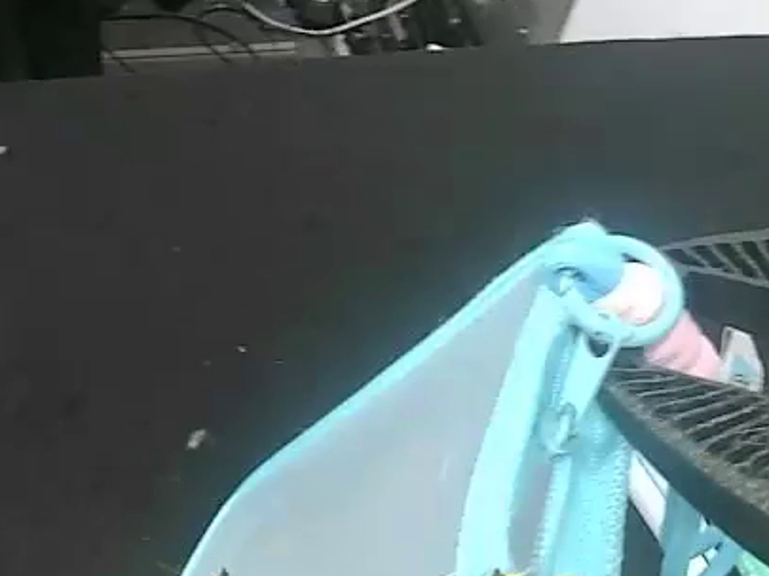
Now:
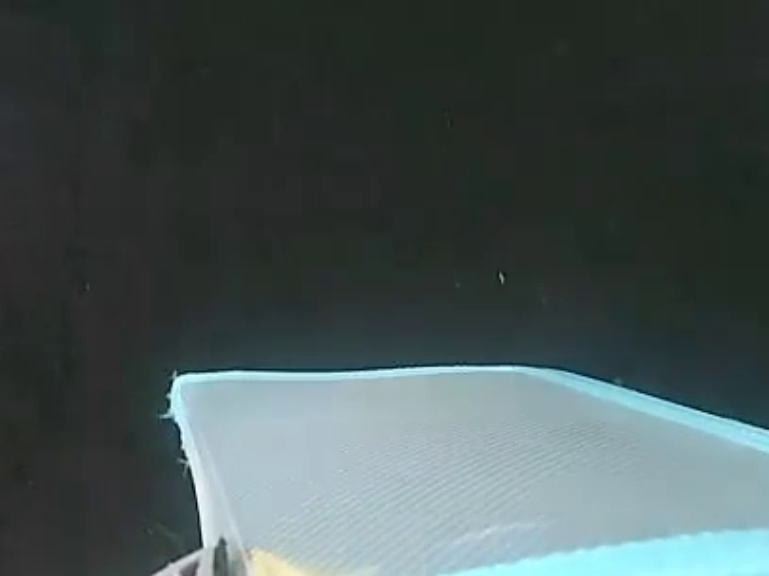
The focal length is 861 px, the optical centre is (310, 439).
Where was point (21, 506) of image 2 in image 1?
out of view
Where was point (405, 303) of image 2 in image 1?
[162, 388]
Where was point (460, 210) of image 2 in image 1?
[196, 311]
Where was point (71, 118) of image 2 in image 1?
out of view
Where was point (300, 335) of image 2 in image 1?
[75, 429]
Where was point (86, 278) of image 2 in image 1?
out of view
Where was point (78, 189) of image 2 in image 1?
out of view
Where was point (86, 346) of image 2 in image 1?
out of view
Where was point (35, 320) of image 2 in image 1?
out of view
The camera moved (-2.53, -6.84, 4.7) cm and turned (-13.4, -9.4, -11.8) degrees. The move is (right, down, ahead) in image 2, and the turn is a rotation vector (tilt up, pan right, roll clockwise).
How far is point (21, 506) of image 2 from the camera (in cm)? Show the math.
Match in image 1: out of view, so can't triangulate
Depth by eye: about 31.3 cm
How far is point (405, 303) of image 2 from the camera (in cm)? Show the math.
Match in image 1: (162, 388)
Lens distortion: small
Corrected for the turn = (162, 388) rotated by (13.4, 9.4, 11.8) degrees = (336, 166)
Parallax in y = 166 - 303 = -137 px
Pixels from centre = 166 - 439 = -273 px
Depth = (focal length * move down - pixels from centre * move ahead) / parallax = (861 * (-6.84) - (-273) * 4.7) / (-137) = (-5889.24 - (-1283.1)) / (-137) = -4606.14 / (-137) = 33.6 cm
